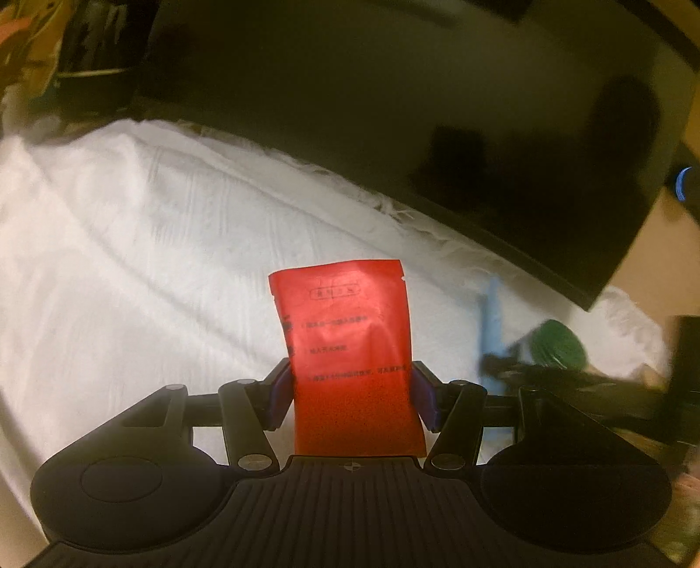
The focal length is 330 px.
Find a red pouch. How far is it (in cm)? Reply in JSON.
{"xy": [344, 314], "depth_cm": 12.9}
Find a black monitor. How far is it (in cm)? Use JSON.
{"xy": [530, 125], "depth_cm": 26.1}
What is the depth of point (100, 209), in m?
0.24
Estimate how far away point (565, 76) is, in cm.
22.2
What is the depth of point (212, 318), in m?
0.23
